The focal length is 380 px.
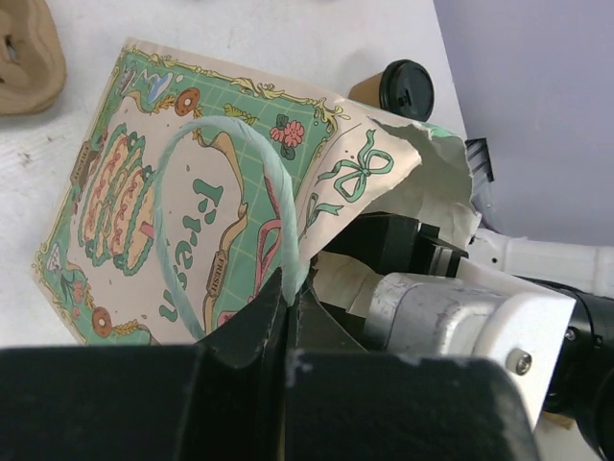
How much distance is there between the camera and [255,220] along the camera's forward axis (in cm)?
16.4

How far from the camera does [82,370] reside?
0.032m

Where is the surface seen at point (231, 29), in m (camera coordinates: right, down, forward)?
(-0.084, -0.235, 0.428)

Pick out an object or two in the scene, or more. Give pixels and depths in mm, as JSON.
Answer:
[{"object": "black-lidded brown cup", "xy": [405, 88], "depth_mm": 456}, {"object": "printed green-and-cream paper bag", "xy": [206, 192], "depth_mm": 188}]

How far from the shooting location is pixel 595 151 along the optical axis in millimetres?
610

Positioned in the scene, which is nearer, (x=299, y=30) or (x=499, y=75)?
(x=299, y=30)

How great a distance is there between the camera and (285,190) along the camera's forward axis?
0.475 ft

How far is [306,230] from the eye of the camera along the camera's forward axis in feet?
0.436

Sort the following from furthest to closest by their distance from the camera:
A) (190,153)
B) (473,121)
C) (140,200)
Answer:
(473,121) > (140,200) > (190,153)

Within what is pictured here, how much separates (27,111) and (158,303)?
0.668 feet

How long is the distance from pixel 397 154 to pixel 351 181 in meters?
0.021

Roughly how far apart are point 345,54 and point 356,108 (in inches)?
16.87

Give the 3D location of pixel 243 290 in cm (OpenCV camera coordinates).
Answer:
(-2.7, 2.4, 16.2)

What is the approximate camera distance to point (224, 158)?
183 mm

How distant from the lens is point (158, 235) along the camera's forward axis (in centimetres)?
20.3

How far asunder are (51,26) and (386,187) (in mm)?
295

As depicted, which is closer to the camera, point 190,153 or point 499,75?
point 190,153

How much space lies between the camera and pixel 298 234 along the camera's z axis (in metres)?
0.135
